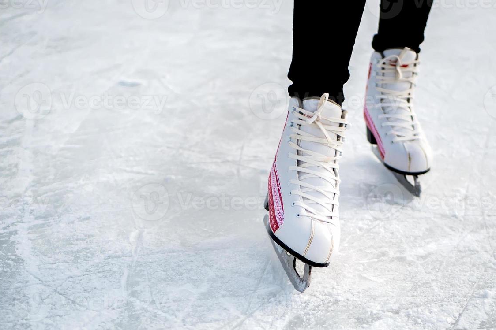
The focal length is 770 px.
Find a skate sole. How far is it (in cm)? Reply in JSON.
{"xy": [291, 265], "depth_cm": 117.8}
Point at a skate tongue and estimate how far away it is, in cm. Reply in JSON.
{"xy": [319, 148], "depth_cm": 117.6}
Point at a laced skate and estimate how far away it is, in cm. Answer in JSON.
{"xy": [306, 188], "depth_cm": 116.4}
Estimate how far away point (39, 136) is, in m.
1.498
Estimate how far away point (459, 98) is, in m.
1.707
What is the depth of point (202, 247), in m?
1.239
